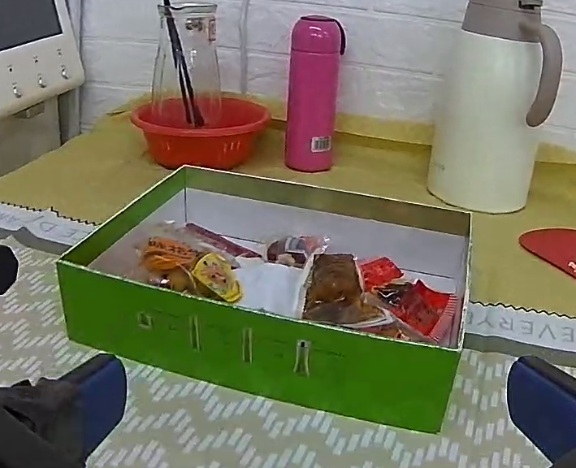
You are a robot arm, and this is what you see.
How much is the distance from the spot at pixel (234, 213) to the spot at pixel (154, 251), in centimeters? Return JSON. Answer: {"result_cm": 16.9}
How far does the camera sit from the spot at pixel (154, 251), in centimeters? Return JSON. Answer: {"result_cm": 42.4}
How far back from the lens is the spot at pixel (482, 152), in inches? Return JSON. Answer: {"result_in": 26.7}
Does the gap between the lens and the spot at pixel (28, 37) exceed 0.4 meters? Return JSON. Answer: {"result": true}
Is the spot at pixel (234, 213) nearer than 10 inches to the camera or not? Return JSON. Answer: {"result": false}
